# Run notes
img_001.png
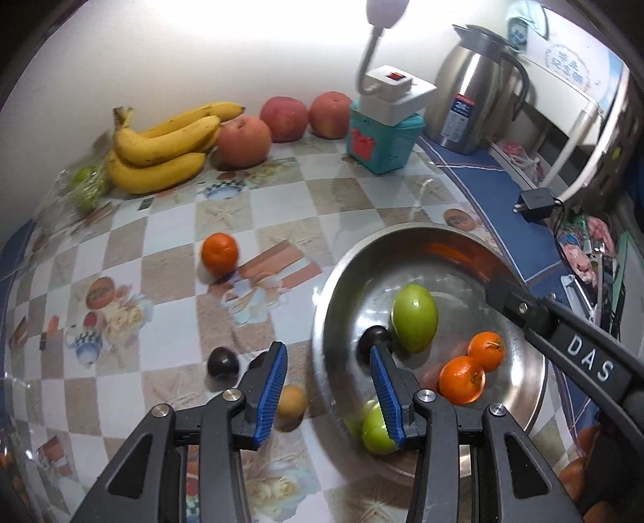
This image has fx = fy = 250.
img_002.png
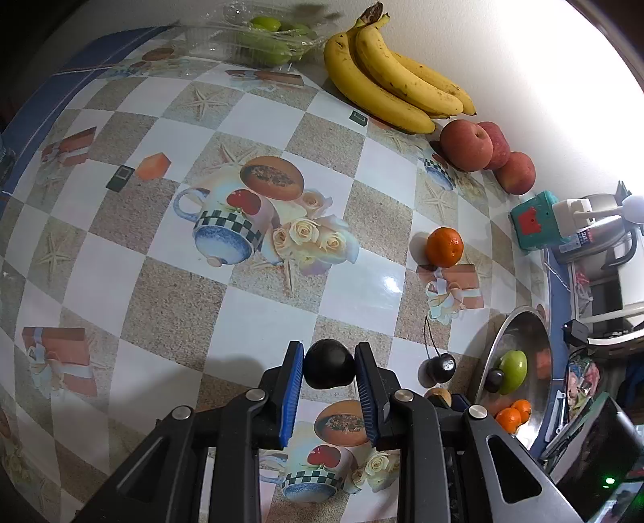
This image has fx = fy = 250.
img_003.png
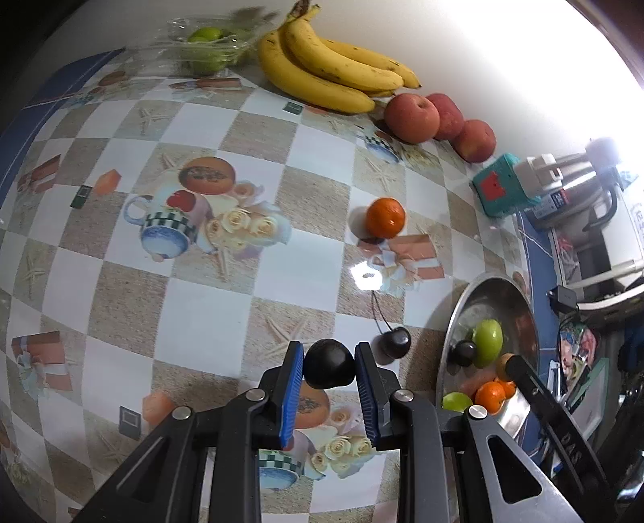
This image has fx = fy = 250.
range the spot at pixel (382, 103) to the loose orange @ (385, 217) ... 24 centimeters
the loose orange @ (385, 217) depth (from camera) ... 20 centimeters
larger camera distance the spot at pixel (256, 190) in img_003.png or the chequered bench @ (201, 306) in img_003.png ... the spot at pixel (256, 190) in img_003.png
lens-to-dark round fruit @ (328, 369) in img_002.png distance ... 11 centimeters
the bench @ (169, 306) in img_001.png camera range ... 20 centimeters
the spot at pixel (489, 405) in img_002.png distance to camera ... 22 centimeters
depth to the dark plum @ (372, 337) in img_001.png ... 18 centimeters
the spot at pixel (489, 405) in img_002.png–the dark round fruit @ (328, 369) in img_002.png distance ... 25 centimeters
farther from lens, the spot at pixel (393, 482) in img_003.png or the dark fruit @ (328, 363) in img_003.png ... the spot at pixel (393, 482) in img_003.png
